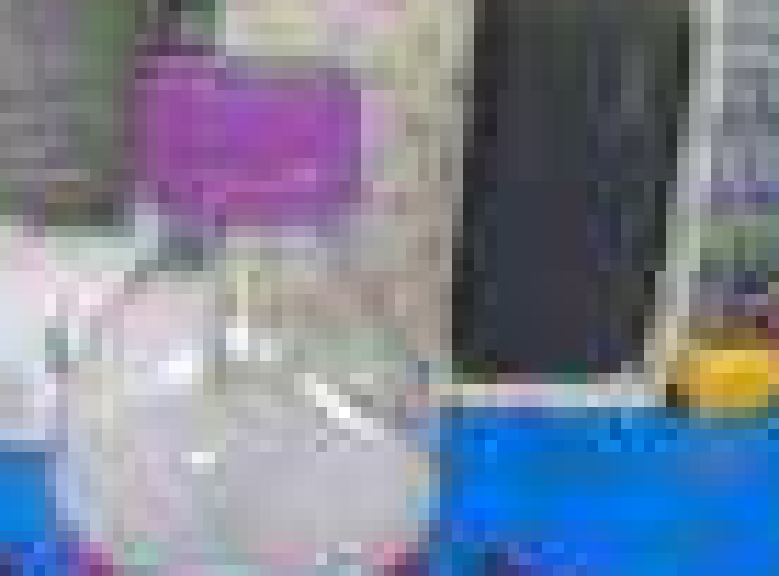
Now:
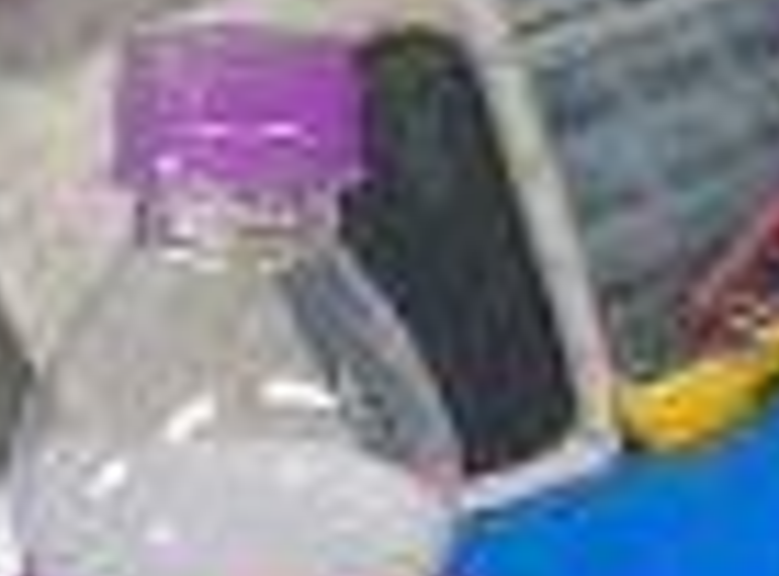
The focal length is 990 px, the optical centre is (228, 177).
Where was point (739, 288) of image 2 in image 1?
out of view
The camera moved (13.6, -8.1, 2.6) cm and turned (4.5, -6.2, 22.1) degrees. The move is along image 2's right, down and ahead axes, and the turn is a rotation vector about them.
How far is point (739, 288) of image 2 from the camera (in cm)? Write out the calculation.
Same point in image 1: out of view, so can't triangulate
Depth ~ 44.4 cm
